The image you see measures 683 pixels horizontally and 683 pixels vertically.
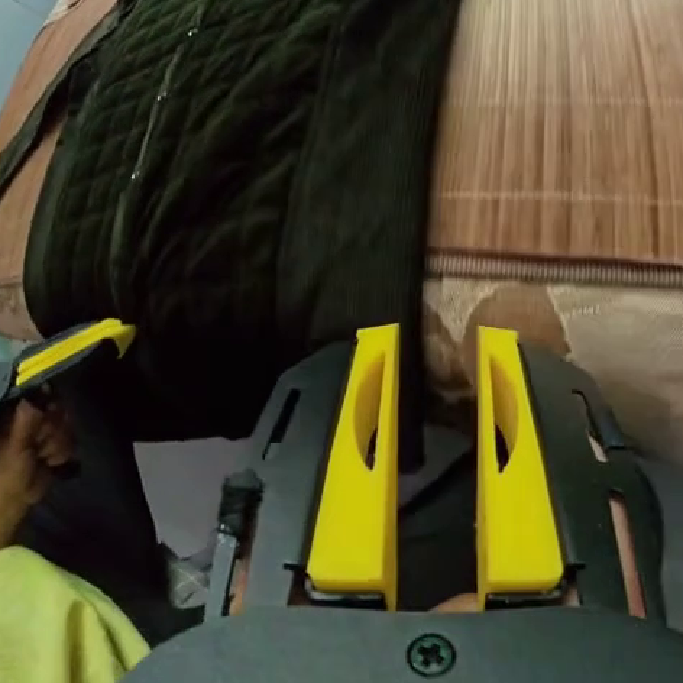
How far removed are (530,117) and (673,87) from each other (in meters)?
0.09

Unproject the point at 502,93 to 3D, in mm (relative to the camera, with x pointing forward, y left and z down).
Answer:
(208, -92, -157)

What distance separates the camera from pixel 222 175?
11.84 inches

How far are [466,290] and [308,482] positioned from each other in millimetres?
160

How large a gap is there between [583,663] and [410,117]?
0.845 ft

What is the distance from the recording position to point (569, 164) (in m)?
0.18

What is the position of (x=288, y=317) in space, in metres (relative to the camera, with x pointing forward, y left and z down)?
(0.257, 0.034, -0.015)

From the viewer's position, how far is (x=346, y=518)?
0.07 metres

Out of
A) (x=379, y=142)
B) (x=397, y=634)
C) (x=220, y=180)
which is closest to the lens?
(x=397, y=634)

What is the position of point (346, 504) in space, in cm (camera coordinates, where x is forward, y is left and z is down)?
(7.1, 0.0, 3.0)

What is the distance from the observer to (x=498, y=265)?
7.78 inches

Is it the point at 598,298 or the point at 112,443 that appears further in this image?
the point at 112,443

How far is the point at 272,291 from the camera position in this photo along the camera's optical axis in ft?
0.89

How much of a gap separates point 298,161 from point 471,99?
0.398 ft

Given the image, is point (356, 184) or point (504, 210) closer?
point (504, 210)

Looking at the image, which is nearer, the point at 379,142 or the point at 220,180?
the point at 379,142

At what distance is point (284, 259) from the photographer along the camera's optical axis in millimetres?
261

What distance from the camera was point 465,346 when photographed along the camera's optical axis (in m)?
0.21

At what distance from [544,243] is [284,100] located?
0.22 meters

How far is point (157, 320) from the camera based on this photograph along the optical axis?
336 millimetres

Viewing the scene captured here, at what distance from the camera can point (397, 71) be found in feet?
0.76

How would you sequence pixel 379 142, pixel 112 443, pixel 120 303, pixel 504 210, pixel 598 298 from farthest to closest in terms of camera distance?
pixel 112 443, pixel 120 303, pixel 379 142, pixel 504 210, pixel 598 298

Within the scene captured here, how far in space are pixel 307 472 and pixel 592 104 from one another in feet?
0.80
